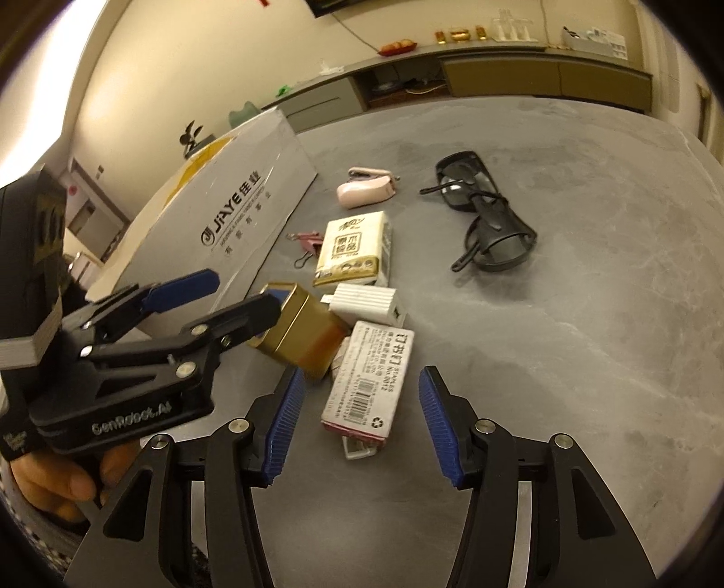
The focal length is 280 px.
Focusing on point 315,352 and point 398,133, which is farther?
point 398,133

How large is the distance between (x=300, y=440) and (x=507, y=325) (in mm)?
155

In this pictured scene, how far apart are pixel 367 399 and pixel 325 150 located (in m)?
0.421

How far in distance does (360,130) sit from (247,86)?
1.899 m

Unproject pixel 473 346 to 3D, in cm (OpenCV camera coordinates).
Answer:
(7.1, 2.9, 16.1)

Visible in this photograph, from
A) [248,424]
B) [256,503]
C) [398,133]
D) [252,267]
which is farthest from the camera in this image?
[398,133]

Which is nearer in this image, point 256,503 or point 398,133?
point 256,503

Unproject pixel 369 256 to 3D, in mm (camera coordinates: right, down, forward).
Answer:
(8, -31, 202)

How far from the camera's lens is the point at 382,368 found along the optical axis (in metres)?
0.152

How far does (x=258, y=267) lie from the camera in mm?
298

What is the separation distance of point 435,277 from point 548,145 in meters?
0.239

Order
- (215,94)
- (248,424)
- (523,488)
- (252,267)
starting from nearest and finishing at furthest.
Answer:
(248,424), (523,488), (252,267), (215,94)

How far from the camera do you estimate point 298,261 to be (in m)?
0.275

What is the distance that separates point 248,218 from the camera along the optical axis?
0.919 ft

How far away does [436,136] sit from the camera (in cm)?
32.3

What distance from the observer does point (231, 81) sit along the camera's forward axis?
148.6cm

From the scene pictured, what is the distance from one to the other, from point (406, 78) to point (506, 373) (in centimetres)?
181.1

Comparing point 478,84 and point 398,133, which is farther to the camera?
point 478,84

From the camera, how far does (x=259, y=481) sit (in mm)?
62

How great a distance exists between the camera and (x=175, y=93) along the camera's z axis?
1569mm

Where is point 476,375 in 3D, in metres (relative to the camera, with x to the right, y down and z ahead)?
(0.070, 0.045, 0.150)

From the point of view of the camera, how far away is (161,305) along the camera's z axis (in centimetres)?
15.3

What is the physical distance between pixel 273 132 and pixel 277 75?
1.845m
